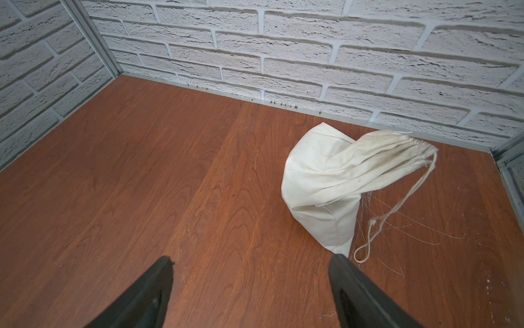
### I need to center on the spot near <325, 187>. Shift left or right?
right

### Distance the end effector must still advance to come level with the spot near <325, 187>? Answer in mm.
143

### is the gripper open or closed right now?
it's open

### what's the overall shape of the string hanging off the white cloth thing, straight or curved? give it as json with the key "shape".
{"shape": "curved"}

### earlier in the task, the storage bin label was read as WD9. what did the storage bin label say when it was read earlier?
the storage bin label said WD9.

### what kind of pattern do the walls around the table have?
the walls have a pale brick pattern with a rough texture.

